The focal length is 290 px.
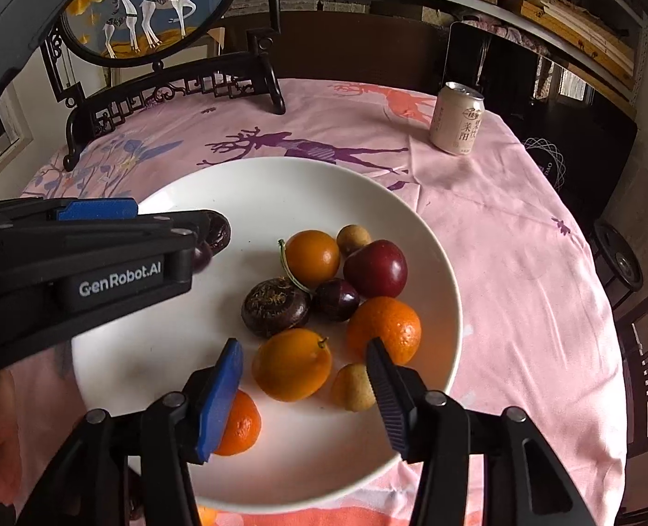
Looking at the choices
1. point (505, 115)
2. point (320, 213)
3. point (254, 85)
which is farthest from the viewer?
point (505, 115)

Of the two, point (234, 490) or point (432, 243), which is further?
point (432, 243)

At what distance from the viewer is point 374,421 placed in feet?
0.44

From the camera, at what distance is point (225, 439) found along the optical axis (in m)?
0.11

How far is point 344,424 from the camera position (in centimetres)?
13.8

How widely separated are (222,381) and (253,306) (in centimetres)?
7.2

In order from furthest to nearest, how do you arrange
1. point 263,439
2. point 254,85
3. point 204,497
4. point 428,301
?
point 254,85
point 428,301
point 263,439
point 204,497

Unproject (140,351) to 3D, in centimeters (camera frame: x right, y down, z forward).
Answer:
(-12.0, 5.8, 15.4)

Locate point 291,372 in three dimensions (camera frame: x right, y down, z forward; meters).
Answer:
(-0.015, 0.051, 0.126)

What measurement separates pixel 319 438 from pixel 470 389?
0.329 ft

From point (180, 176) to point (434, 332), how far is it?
28.1cm

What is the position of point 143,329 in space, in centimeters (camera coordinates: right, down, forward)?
(-12.2, 4.5, 16.3)

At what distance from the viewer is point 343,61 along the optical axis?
0.84 m

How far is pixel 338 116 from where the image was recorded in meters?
0.38

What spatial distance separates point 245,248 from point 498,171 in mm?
330

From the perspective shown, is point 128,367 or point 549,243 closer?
point 128,367

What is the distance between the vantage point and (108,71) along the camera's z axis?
0.87m

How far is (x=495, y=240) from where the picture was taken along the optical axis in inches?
9.21

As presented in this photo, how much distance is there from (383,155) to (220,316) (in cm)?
24.8

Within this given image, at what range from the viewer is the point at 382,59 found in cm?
81.6

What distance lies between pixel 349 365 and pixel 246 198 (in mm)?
162

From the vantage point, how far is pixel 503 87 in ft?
5.75

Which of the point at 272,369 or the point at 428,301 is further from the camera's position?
the point at 428,301
